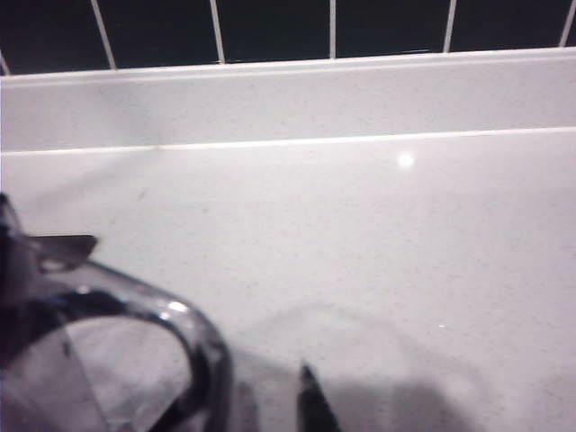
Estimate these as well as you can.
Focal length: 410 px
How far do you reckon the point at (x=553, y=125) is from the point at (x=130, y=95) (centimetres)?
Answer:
around 30.6 cm
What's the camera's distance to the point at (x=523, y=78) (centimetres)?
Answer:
around 28.1 cm
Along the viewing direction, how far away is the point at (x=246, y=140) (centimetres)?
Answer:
around 30.9 cm
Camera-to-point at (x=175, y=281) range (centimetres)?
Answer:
around 19.4 cm
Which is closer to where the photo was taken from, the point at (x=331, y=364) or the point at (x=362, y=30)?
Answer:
the point at (x=331, y=364)
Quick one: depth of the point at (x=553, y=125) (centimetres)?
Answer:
around 29.9 cm
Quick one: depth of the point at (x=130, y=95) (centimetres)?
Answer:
around 29.0 cm
